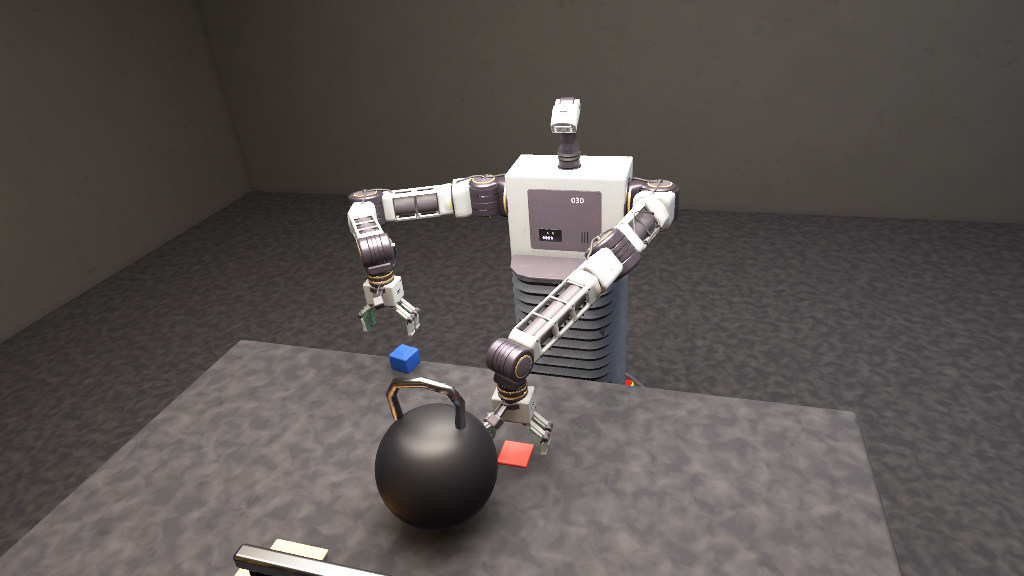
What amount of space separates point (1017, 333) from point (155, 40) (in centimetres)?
538.0

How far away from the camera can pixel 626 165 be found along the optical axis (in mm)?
1747

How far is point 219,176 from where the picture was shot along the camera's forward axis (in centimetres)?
496.1

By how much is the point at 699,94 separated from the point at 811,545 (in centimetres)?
336.7

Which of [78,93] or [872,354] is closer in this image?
[872,354]

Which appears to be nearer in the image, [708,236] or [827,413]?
[827,413]

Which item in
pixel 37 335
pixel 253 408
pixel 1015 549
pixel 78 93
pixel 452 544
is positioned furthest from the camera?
pixel 78 93

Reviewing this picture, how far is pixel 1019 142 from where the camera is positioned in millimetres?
3627

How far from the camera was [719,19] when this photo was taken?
3.724m

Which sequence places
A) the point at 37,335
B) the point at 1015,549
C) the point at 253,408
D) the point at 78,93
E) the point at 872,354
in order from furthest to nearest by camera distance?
the point at 78,93 > the point at 37,335 > the point at 872,354 > the point at 1015,549 > the point at 253,408

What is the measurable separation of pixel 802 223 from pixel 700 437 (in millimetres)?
3132

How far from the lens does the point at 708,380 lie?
9.055 feet

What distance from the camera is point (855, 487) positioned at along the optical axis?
1.248 metres

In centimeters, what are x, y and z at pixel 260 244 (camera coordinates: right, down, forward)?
(-177.0, -30.6, 435.9)

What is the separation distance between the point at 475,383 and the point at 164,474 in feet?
2.454

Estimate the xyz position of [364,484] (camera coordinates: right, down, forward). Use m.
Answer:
(-0.320, 0.427, 1.345)

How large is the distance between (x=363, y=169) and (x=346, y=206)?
329mm

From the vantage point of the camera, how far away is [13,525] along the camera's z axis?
7.606 feet

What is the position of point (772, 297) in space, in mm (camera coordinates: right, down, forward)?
(1392, 51, 3310)

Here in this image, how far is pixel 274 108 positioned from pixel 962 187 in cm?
482.7

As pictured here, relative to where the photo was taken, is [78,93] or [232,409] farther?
[78,93]

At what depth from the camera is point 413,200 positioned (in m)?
1.836

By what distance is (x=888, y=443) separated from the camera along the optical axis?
93.25 inches
